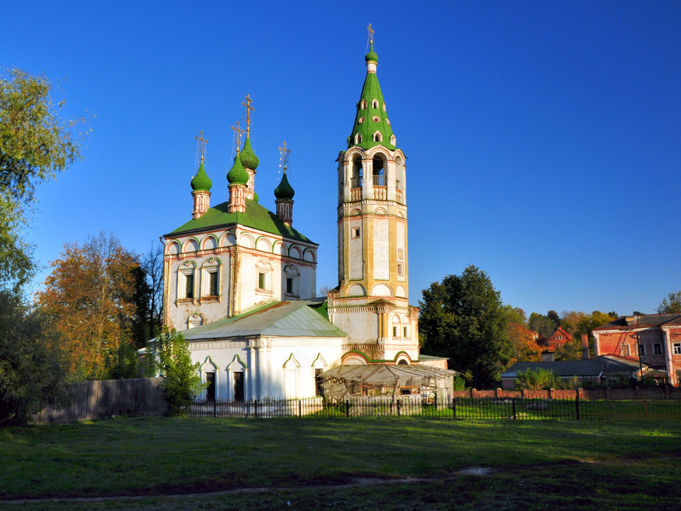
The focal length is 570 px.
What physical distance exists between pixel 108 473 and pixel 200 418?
11.6 meters

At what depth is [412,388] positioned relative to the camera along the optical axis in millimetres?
23133

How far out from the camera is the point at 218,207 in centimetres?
3321

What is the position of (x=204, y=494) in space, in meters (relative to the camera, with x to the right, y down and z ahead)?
(-1.97, 3.47, 8.31)

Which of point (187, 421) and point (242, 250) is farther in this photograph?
point (242, 250)

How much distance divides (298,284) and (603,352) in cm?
2528

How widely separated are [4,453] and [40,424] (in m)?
5.64

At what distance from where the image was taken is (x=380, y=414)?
20402mm

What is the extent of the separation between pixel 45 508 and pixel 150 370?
1662 centimetres

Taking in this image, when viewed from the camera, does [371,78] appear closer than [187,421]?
No

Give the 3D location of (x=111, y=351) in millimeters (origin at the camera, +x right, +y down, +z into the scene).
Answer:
(-12197, 5091, 30503)

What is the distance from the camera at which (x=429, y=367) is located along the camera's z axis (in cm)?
2574

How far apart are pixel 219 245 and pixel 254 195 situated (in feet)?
22.1

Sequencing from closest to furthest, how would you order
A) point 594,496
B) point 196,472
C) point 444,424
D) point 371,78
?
point 594,496 → point 196,472 → point 444,424 → point 371,78

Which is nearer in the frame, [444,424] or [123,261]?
[444,424]

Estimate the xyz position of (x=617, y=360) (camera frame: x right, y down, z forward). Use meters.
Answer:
(19.19, 7.27, 39.48)

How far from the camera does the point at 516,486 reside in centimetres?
834

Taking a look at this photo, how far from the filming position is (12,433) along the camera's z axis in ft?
45.3

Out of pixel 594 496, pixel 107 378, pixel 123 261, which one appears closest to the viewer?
pixel 594 496

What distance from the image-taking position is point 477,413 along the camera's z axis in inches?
837

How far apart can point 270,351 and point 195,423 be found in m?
4.89

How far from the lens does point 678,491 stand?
7792 millimetres

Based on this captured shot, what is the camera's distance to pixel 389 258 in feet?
87.3
